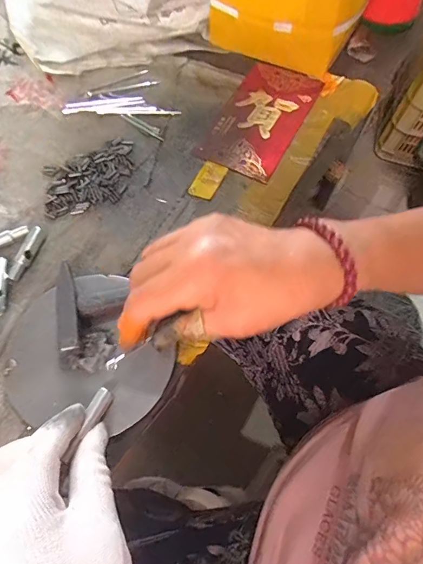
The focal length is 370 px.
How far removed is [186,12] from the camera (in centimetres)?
48.1

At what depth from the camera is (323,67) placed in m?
0.439

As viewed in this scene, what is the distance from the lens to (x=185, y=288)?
220 mm

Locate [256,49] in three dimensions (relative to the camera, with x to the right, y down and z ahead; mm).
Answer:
(55, -283, 456)

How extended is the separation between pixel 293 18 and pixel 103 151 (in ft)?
0.801

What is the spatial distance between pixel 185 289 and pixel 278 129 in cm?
25.9

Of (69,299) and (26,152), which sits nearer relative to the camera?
(69,299)

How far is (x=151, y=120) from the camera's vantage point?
40.9 centimetres

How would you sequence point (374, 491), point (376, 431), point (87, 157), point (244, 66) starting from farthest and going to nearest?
point (244, 66), point (87, 157), point (376, 431), point (374, 491)

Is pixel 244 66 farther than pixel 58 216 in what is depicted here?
Yes

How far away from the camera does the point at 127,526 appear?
1.272ft

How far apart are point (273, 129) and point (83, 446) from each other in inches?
13.58

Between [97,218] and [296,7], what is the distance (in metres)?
0.295

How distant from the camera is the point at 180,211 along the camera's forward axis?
1.173 feet

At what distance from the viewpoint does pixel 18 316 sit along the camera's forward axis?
12.01 inches

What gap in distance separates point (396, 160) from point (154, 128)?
39.29 inches

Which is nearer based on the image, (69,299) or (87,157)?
(69,299)

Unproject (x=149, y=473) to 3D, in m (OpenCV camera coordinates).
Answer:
(-0.131, 0.405, 0.789)

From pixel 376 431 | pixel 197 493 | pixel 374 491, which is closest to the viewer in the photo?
pixel 374 491

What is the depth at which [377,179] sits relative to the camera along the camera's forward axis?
3.703 feet

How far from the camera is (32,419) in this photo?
0.871ft

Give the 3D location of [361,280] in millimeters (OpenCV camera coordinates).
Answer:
(100, -1, 250)

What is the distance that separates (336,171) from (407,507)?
79.0 cm
